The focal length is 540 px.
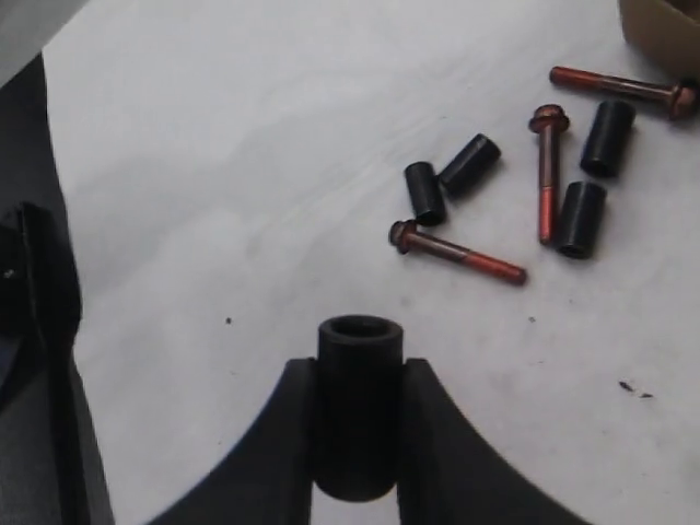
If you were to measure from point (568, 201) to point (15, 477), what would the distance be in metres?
0.39

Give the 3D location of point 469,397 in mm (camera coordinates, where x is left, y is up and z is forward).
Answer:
(-54, -75, 256)

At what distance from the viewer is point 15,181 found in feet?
1.61

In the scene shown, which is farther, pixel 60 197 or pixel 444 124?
pixel 60 197

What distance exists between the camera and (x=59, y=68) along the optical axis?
52.8cm

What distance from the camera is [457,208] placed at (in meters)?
0.29

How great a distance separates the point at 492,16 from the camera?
0.33m

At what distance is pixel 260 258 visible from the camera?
0.34m

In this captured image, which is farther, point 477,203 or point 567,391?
point 477,203

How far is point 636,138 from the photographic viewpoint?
0.869ft

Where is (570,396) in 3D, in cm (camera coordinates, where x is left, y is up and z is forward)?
(-9.4, -6.9, 23.8)

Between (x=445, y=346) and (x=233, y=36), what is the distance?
0.988 ft

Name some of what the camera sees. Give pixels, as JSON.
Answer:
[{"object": "black sleeve", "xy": [359, 339]}]

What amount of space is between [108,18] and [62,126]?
117mm

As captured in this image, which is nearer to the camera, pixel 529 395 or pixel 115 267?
pixel 529 395

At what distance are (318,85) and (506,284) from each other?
0.19 m

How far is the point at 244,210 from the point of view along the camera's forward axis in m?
0.36

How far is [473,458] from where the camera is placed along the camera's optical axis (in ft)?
0.25
